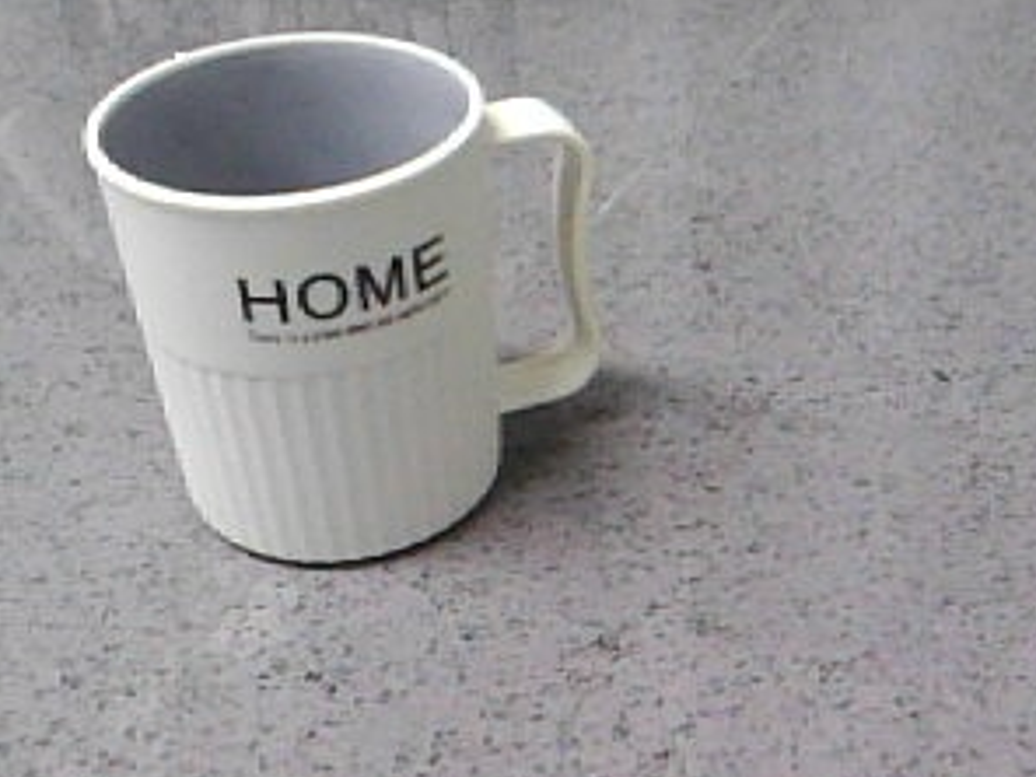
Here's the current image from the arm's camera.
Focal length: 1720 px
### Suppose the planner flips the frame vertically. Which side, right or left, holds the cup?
left

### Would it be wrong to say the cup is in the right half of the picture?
yes

